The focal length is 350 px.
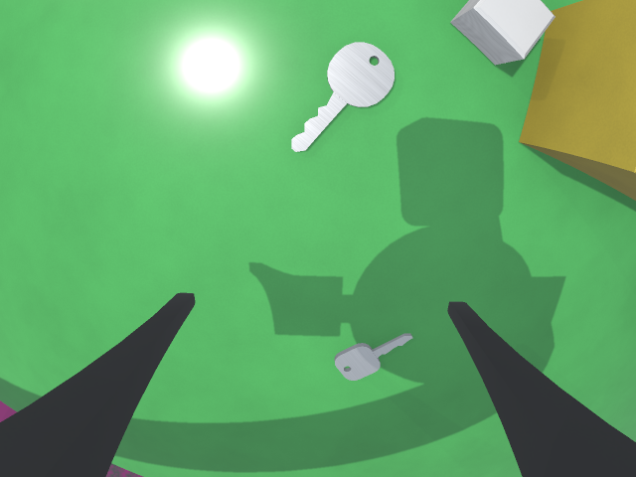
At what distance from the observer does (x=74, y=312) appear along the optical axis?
16.9 cm

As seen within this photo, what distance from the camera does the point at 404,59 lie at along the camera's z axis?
0.12 m

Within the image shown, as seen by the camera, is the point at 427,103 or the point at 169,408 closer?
the point at 427,103

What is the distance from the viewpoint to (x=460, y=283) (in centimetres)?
15.9

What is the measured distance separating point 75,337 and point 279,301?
14.0 centimetres

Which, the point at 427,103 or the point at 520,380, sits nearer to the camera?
the point at 520,380

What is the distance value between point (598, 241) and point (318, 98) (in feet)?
0.56

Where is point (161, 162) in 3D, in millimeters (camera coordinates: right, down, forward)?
(-69, -33, 139)

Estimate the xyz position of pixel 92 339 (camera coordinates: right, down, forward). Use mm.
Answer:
(-138, 62, 175)

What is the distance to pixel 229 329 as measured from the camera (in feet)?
0.55

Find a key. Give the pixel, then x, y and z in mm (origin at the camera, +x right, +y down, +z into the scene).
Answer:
(365, 358), at (24, 62, 171)

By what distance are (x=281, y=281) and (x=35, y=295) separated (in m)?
0.16

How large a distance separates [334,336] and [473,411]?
0.388ft

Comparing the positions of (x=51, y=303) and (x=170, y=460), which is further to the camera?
(x=170, y=460)

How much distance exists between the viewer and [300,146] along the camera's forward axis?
13.4cm

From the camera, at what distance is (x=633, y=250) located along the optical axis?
0.15 metres

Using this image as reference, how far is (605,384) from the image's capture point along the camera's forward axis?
0.19 metres

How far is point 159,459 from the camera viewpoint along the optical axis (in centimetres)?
21.8

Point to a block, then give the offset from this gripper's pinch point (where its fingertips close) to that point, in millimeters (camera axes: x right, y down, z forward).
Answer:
(504,27), offset (64, -96, -15)
